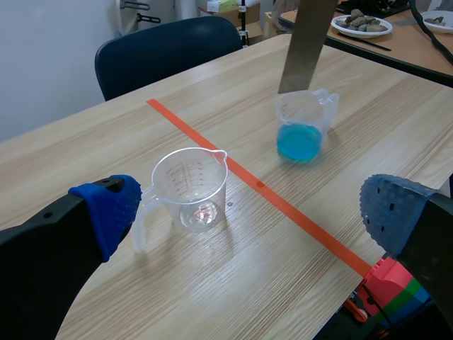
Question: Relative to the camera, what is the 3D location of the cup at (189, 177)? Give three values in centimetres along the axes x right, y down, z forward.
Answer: (-5.5, 0.2, 39.3)

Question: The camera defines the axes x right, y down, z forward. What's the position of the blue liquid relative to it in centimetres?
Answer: (11.3, -5.5, 44.3)

